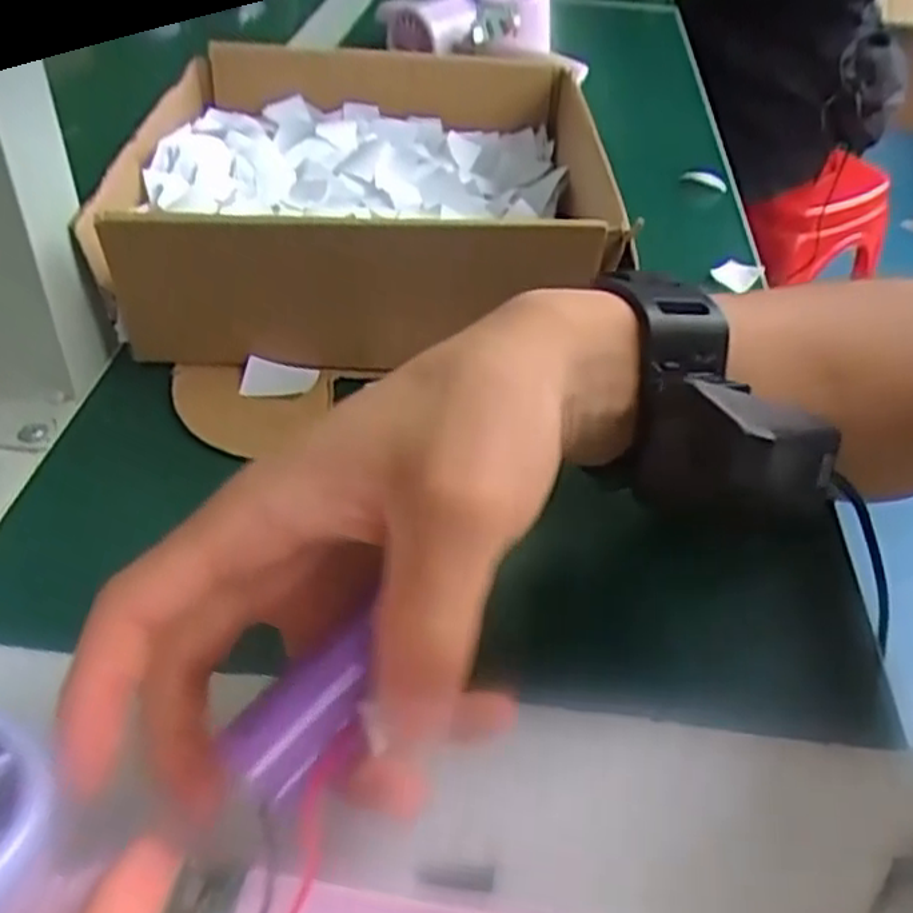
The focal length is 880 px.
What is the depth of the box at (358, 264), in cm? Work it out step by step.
Edges: (100, 207), (626, 228)
Actual span ≈ 25.7 cm
Apparent span = √((626 - 100)² + (228 - 207)²) = 526 px
Distance from the camera = focal length × actual span / apparent span = 880 × 25.7 / 526 = 43.0 cm
